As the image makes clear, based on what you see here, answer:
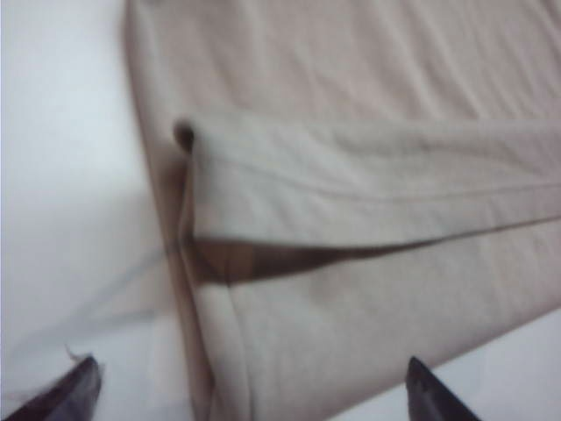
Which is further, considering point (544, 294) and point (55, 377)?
point (544, 294)

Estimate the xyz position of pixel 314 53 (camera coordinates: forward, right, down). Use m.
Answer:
(0.173, 0.011, -0.068)

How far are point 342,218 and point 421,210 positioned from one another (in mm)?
49

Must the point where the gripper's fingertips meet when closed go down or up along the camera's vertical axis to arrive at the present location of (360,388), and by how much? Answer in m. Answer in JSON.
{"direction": "down", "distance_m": 0.032}

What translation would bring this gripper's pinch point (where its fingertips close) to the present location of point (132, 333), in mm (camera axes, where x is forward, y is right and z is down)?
(30, -39, 0)

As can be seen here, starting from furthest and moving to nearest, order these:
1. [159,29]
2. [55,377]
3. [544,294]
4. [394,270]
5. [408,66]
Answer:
[544,294] → [408,66] → [394,270] → [159,29] → [55,377]

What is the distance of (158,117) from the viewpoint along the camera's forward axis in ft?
0.45

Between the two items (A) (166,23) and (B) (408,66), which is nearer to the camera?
(A) (166,23)

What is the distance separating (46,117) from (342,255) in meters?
0.11

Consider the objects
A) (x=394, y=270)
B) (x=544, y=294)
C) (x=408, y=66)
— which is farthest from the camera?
(x=544, y=294)

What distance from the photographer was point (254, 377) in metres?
0.14

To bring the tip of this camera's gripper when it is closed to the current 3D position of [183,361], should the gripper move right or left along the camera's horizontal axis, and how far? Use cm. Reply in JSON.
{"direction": "left", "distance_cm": 2.5}

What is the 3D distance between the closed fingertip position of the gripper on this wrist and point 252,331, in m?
0.04

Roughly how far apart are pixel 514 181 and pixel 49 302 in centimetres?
23.1

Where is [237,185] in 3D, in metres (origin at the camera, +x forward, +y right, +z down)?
(0.112, -0.014, -0.007)

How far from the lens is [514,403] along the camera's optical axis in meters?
0.20

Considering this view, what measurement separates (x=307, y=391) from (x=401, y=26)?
0.18 metres

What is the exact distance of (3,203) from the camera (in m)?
0.11

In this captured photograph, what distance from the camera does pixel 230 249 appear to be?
140 mm

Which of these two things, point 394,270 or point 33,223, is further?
point 394,270

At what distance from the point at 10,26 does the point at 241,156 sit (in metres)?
0.08

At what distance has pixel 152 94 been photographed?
13.7 centimetres

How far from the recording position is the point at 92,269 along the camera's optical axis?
123 mm

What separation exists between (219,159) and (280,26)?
0.287ft

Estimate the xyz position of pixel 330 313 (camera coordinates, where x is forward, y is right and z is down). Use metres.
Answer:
(0.157, 0.017, 0.040)

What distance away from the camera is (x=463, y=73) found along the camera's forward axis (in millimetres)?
221

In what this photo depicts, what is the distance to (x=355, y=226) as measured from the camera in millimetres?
167
